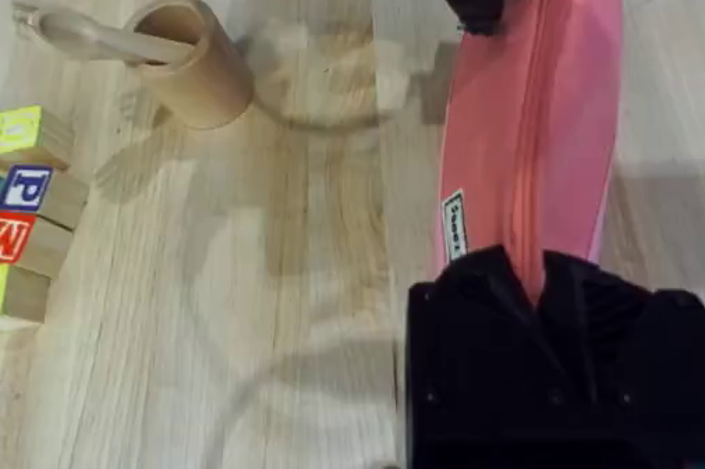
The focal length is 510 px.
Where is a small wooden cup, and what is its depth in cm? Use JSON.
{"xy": [201, 85], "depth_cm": 29.7}
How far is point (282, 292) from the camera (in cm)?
28.7
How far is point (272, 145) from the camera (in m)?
0.323
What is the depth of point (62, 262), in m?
0.312
